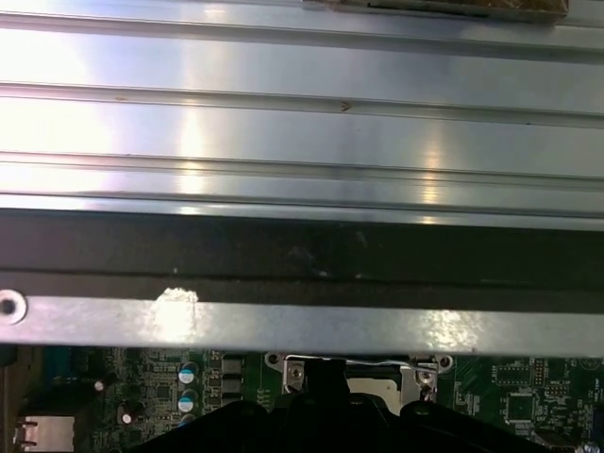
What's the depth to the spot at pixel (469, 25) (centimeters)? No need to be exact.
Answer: 23cm.
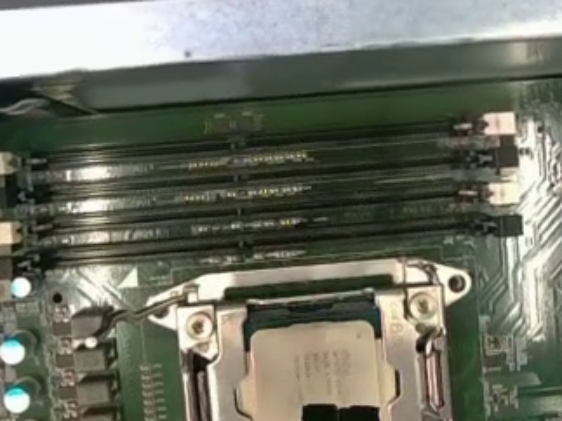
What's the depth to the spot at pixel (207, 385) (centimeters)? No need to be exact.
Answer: 22cm.
